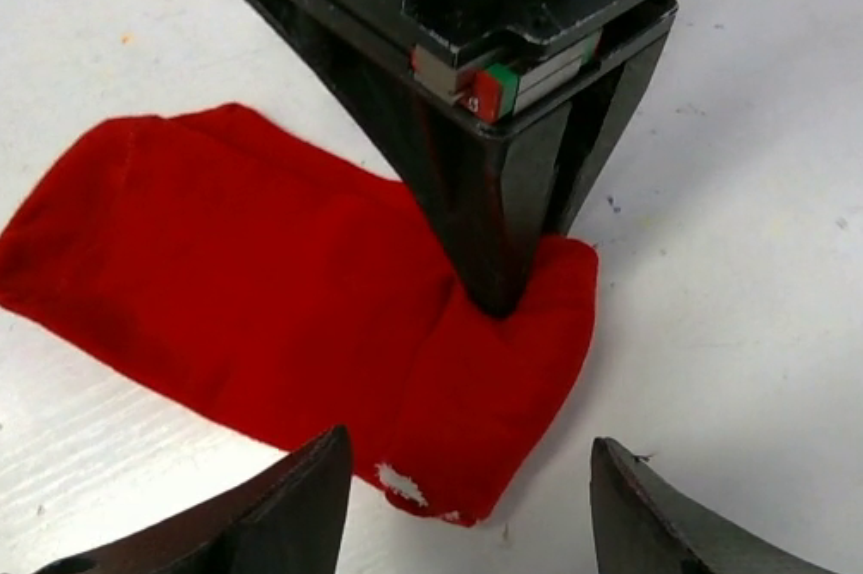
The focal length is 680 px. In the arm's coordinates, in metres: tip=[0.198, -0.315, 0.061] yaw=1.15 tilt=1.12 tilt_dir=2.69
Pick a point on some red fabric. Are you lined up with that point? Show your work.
Red fabric: pixel (263, 280)
Spot straight below the gripper: (466, 464)
Error right in the picture ≈ -0.062 m
Error up in the picture ≈ 0.056 m
Picture right, in the arm's axes = (cos(yaw), sin(yaw)) = (cos(1.15), sin(1.15)) = (0.408, 0.913)
Picture up, in the arm's axes = (-sin(yaw), cos(yaw)) = (-0.913, 0.408)
Move = error right · picture right + error up · picture up = -0.062 · (0.408, 0.913) + 0.056 · (-0.913, 0.408) = (-0.076, -0.034) m
Goal = tip + move = (0.198, -0.315) + (-0.076, -0.034) = (0.122, -0.349) m
Length of the move = √((-0.076)² + (-0.034)²) = 0.083 m
Lined up (within 0.02 m)? 0.083 ≥ 0.02, so no
